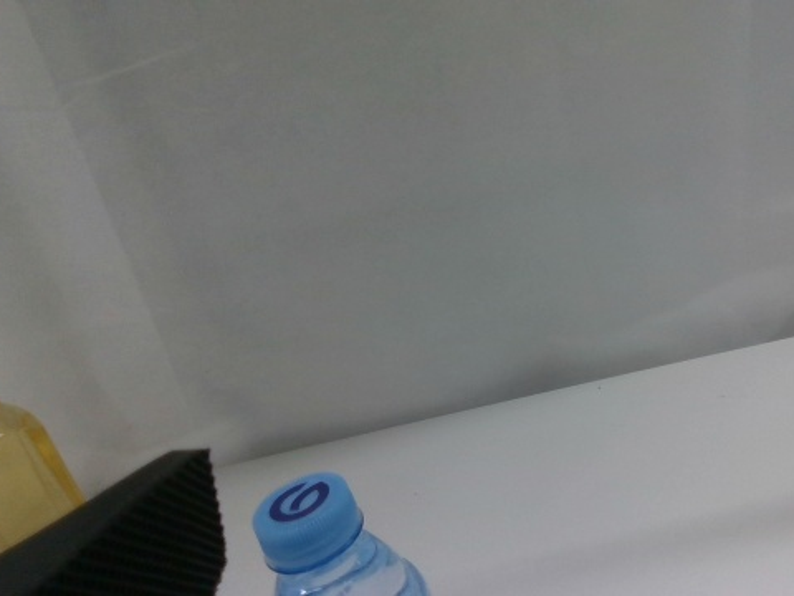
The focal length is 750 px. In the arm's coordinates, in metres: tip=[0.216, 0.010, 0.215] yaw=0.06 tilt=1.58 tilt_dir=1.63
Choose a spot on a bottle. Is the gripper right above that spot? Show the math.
Bottle: pixel (330, 560)
Spot straight below the gripper: below the image
Error right in the image ≈ -0.075 m
Error up in the image ≈ 0.085 m
Image right, in the arm's axes = (cos(yaw), sin(yaw)) = (cos(0.06), sin(0.06)) = (0.998, 0.060)
Image up, in the arm's axes = (-sin(yaw), cos(yaw)) = (-0.060, 0.998)
Move = error right × image right + error up × image up = -0.075 × (0.998, 0.060) + 0.085 × (-0.060, 0.998) = (-0.080, 0.080) m
Goal = tip + move = (0.216, 0.010) + (-0.080, 0.080) = (0.136, 0.090) m
Length of the move = √((-0.080)² + 0.080²) = 0.113 m
Lined up (within 0.02 m)? 0.113 ≥ 0.02, so no
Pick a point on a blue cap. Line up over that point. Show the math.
Blue cap: pixel (308, 515)
Spot straight below the gripper: below the image
Error right in the image ≈ -0.078 m
Error up in the image ≈ 0.089 m
Image right, in the arm's axes = (cos(yaw), sin(yaw)) = (cos(0.06), sin(0.06)) = (0.998, 0.060)
Image up, in the arm's axes = (-sin(yaw), cos(yaw)) = (-0.060, 0.998)
Move = error right × image right + error up × image up = -0.078 × (0.998, 0.060) + 0.089 × (-0.060, 0.998) = (-0.083, 0.084) m
Goal = tip + move = (0.216, 0.010) + (-0.083, 0.084) = (0.133, 0.094) m
Length of the move = √((-0.083)² + 0.084²) = 0.118 m
Lined up before the move (within 0.02 m)? 0.118 ≥ 0.02, so no
